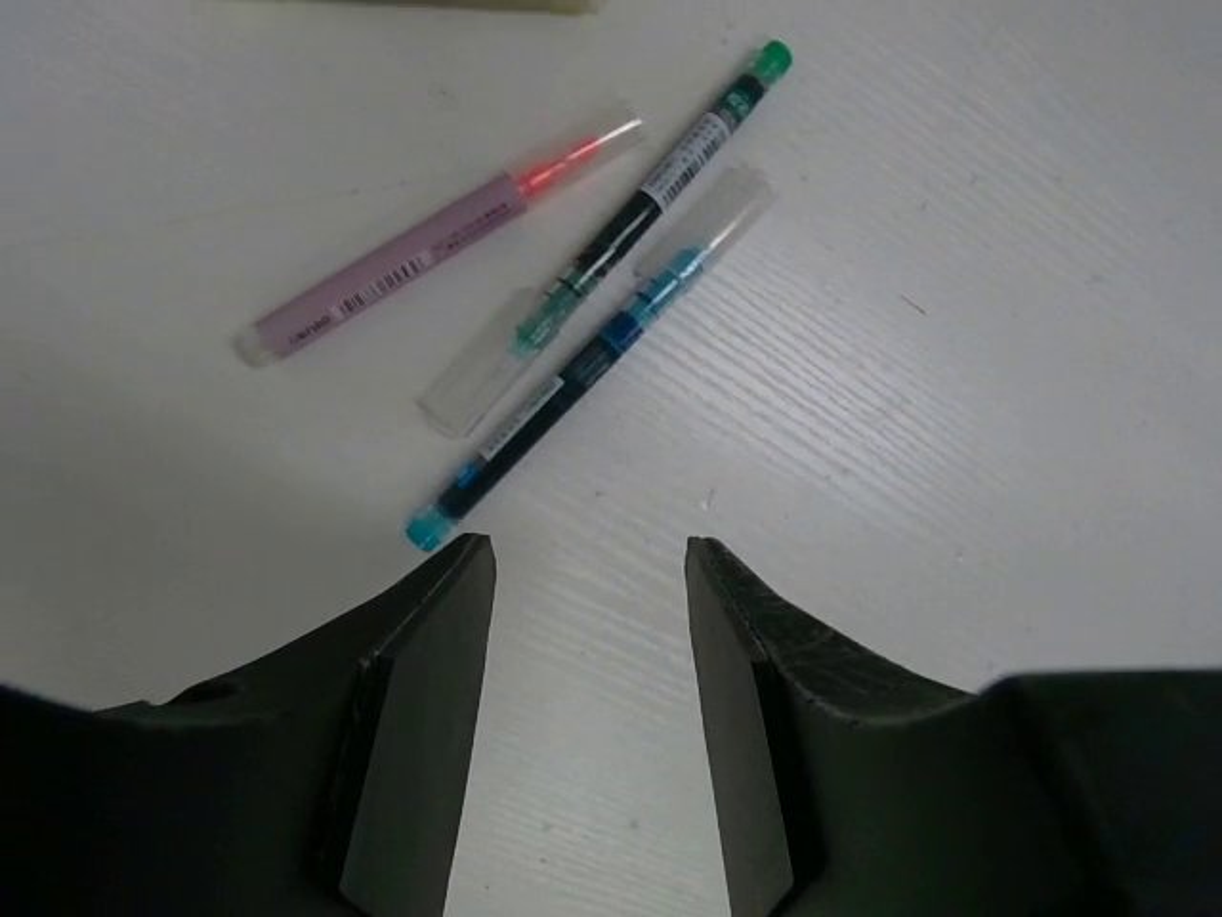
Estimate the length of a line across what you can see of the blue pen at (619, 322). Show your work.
Physical size: about 14.5 cm
Edge pixels: (409, 538), (763, 175)
Size in pixels = sqrt((763 - 409)^2 + (538 - 175)^2) = 507 px
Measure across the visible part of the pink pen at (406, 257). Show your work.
Physical size: about 12.6 cm
Edge pixels: (243, 357), (636, 117)
Size in pixels = sqrt((636 - 243)^2 + (357 - 117)^2) = 460 px
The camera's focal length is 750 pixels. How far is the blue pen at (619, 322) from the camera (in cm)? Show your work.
Distance from the camera = focal length * physical size / size in pixels = 750 * 14.5 / 507 = 21.4 cm
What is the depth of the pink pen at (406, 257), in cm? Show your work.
Distance from the camera = focal length * physical size / size in pixels = 750 * 12.6 / 460 = 20.5 cm
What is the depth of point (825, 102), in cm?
22.1
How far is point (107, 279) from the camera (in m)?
0.187
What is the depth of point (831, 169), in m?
0.223
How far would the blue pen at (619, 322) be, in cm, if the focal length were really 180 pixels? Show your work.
Distance from the camera = focal length * physical size / size in pixels = 180 * 14.5 / 507 = 5.1 cm
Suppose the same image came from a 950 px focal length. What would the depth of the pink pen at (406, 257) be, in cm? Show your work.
Distance from the camera = focal length * physical size / size in pixels = 950 * 12.6 / 460 = 26.0 cm
